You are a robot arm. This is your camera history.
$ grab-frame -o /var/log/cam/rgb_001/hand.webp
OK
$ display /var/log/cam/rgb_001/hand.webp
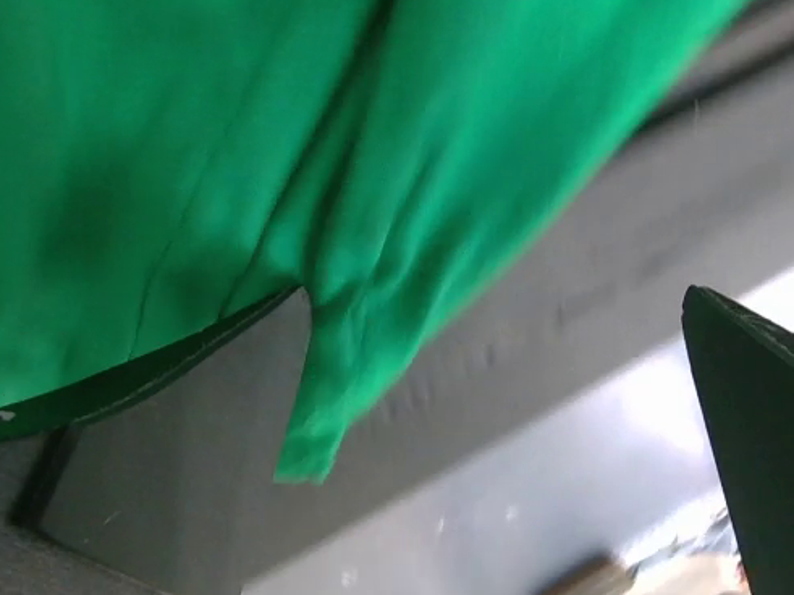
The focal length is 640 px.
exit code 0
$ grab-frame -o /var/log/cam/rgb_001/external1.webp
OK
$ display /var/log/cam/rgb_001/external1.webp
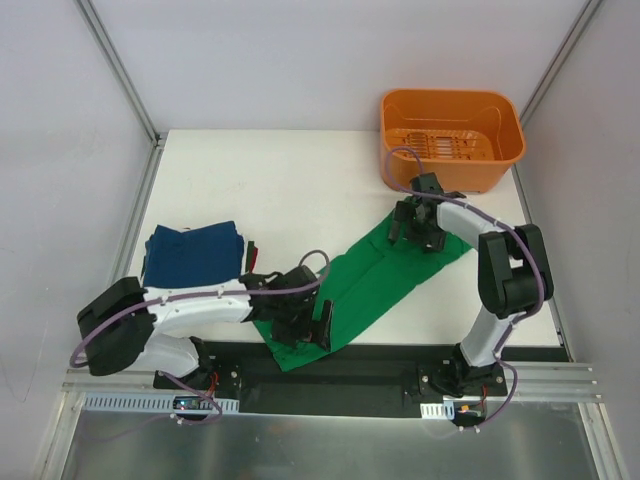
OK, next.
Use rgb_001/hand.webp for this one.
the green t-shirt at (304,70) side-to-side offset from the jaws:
Left 3.2 centimeters
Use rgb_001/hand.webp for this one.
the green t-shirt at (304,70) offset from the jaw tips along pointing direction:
1.4 centimeters
